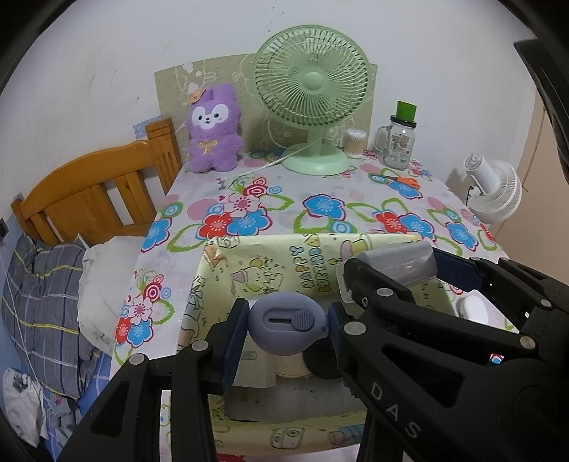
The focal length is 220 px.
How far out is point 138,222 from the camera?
2.034 feet

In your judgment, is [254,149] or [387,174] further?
[254,149]

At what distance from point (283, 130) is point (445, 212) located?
0.460 m

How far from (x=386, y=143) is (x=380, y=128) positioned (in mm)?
86

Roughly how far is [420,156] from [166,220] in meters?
0.808

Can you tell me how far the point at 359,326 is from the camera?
6.7cm

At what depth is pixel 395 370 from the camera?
4.6cm

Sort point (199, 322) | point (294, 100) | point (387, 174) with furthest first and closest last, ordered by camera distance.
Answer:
point (387, 174) → point (294, 100) → point (199, 322)

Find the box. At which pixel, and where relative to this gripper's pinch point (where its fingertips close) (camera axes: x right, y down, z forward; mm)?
(221, 270), offset (-57, -16, 54)

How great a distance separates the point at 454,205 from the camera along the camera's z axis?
0.404m

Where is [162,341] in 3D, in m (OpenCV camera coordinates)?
(-0.142, 0.106, 0.205)

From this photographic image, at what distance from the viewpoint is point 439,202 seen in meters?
0.406

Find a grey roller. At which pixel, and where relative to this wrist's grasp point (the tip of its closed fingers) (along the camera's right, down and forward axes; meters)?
[398,261], offset (0.066, -0.028, -0.014)

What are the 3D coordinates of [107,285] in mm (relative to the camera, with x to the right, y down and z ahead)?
(-357, 73, 325)

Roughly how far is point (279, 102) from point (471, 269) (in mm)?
382

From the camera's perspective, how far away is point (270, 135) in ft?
1.787

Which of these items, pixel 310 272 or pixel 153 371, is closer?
pixel 153 371

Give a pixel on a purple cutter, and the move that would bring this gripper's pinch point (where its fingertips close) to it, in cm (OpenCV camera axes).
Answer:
(285,324), offset (-0.1, 0.6, -2.0)

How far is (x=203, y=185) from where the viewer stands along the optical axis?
440mm

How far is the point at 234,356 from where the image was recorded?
0.081m
